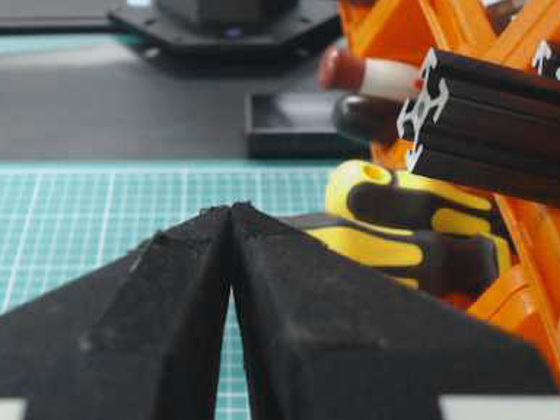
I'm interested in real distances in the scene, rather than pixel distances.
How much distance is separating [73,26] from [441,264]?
0.543 m

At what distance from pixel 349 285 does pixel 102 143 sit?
0.559m

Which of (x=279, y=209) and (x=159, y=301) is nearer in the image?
(x=159, y=301)

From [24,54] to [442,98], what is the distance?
614 millimetres

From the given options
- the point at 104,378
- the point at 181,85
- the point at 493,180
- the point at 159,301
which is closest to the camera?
the point at 104,378

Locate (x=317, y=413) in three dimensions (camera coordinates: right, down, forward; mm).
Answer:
(3, 16, 77)

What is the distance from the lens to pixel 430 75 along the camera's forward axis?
19.0 centimetres

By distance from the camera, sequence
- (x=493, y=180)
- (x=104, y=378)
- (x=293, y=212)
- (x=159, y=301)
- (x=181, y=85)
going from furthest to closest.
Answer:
(x=181, y=85)
(x=293, y=212)
(x=493, y=180)
(x=159, y=301)
(x=104, y=378)

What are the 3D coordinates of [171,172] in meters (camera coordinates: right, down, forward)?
(-0.071, -0.024, 0.621)

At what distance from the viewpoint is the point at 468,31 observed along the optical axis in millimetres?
261

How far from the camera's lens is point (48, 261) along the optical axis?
1.803ft

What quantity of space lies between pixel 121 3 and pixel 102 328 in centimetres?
72.2

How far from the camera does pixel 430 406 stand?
0.079 meters

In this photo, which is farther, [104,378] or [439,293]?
[439,293]

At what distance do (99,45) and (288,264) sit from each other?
0.668 m

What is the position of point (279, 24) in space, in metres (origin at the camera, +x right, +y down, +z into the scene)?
(-0.001, -0.147, 0.750)

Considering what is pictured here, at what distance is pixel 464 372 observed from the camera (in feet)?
0.276

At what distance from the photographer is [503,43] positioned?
0.777 ft

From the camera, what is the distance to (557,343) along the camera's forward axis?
7.29 inches

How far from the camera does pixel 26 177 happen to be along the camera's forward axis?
0.614 m

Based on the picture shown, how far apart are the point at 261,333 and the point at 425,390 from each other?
0.129 feet

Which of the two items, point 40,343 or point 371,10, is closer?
point 40,343

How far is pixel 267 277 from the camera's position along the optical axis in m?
0.113
